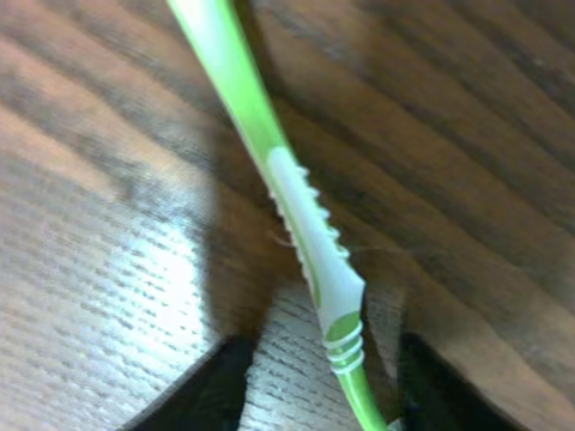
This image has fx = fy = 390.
Operator: How far from the camera would you say point (119, 352) is?
[A] 3.9 inches [B] 15.0 inches [C] 7.7 inches [D] 2.0 inches
Robot: [A] 3.9 inches
Operator: Report the depth value at point (98, 192).
[A] 6.1 inches [B] 1.1 inches [C] 3.5 inches [D] 2.0 inches
Robot: [C] 3.5 inches
Operator: does point (558, 383) sit further than 7 inches away from the lens
[A] No [B] Yes
Robot: [A] No
Operator: What's farther from the viewpoint: point (187, 329) or point (448, 50)?
[A] point (187, 329) [B] point (448, 50)
Robot: [A] point (187, 329)
Operator: Find the depth of point (513, 280).
[A] 16.6 inches [B] 9.9 inches [C] 3.6 inches [D] 5.9 inches
Robot: [C] 3.6 inches
Operator: Check whether the distance from the camera to point (340, 341) is below 6 inches.
[A] No [B] Yes
Robot: [B] Yes
